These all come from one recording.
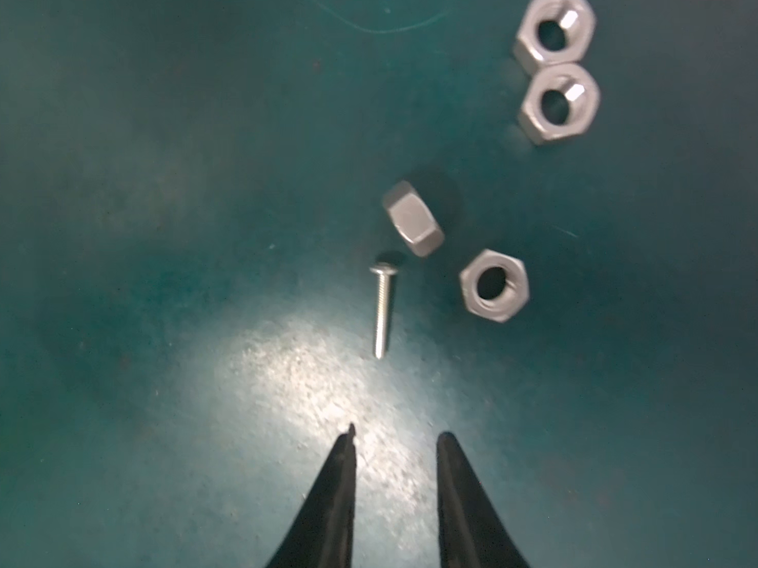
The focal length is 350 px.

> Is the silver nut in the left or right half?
right
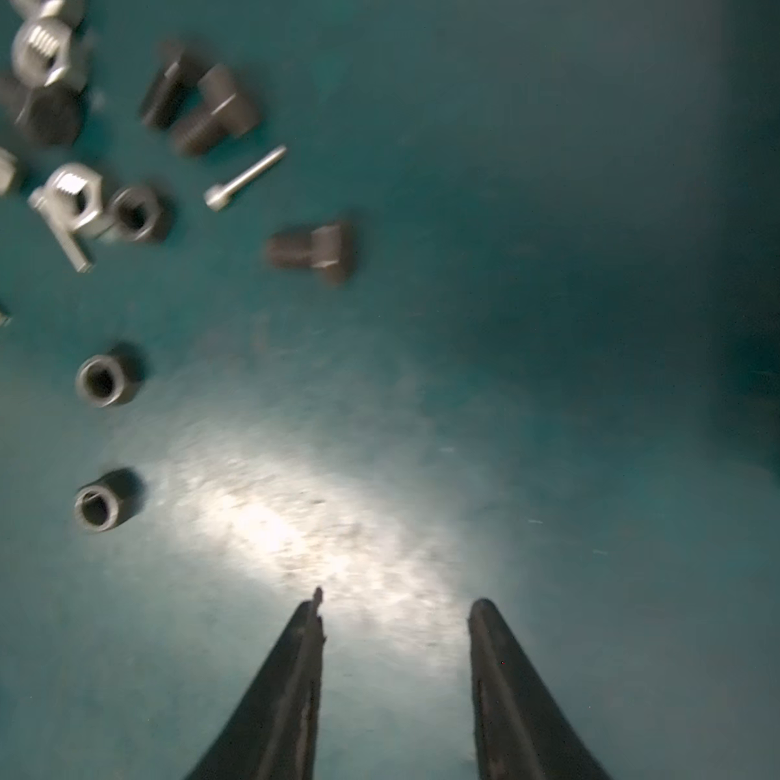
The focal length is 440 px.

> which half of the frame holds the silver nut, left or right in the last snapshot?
left
